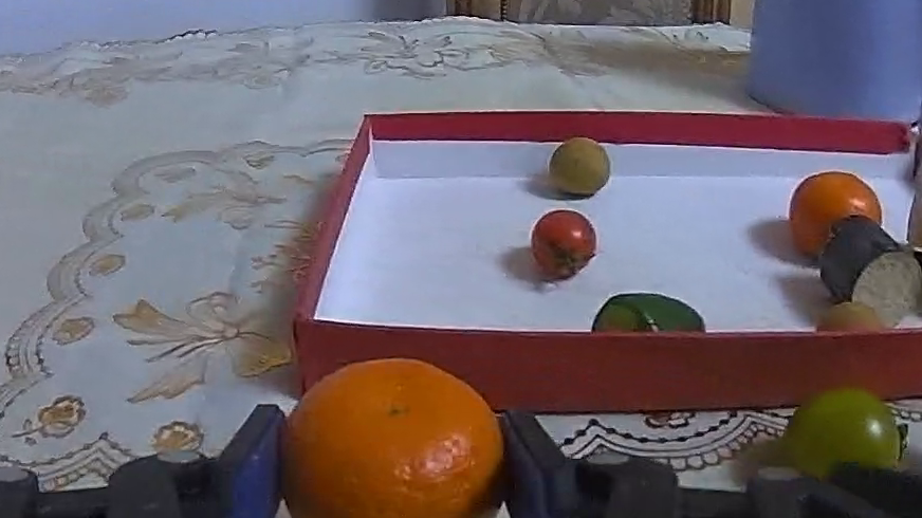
Going from the bottom of the image toward the top, which do you get to later: the orange tangerine seen at column 391, row 467 or the brownish fruit seen at column 578, row 166?
the brownish fruit
Suppose the robot is aiming for the orange tangerine seen at column 391, row 467 but is positioned above the brownish fruit seen at column 578, row 166 by mistake. To fix this, should it move left or right?
left
Imagine arms parked at each side of the frame. Which arm, left or right, would need to stretch less to reach the red tray seen at column 695, row 372?
right
If the orange tangerine seen at column 391, row 467 and the red tomato seen at column 563, row 242 were lined up directly in front of the lens without changing how far each is from it, which would stay fully visible, the orange tangerine seen at column 391, row 467 or the red tomato seen at column 563, row 242?
the orange tangerine
If the orange tangerine seen at column 391, row 467 were shoved sideways into the brownish fruit seen at column 578, row 166, which side of the orange tangerine seen at column 391, row 467 would take the hit, right or left, as the camera sees it?
right
A scan reads the image's pixels row by row starting from the top. Which does it reach first, the orange tangerine seen at column 391, row 467 or the brownish fruit seen at column 578, row 166?
the brownish fruit
